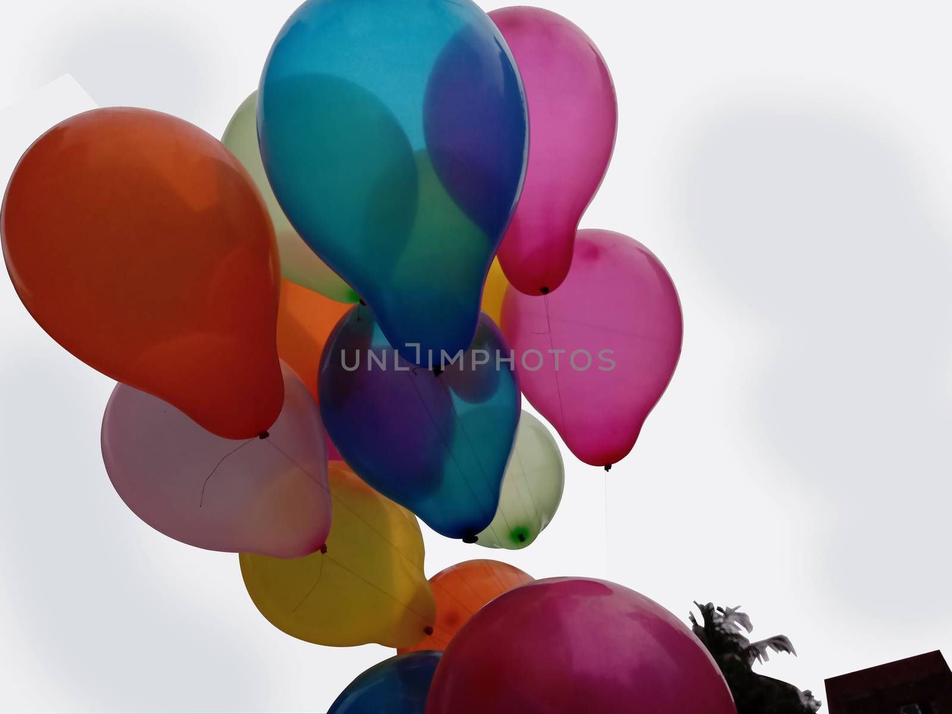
From the viewpoint of this photo, the orange balloon at (466, 596) is 1.79 meters away.
From the viewpoint of this photo, the spot at (489, 423) is 1.57 meters away.
From the viewpoint of this photo, the balloon string at (343, 504) is 1.69 meters away.
From the viewpoint of this photo, the purple balloon at (597, 345) is 1.65 meters away.
From the viewpoint of this photo, the magenta balloon at (555, 141) is 1.55 meters away.
From the viewpoint of this photo, the blue balloon at (423, 421) is 1.53 meters away.
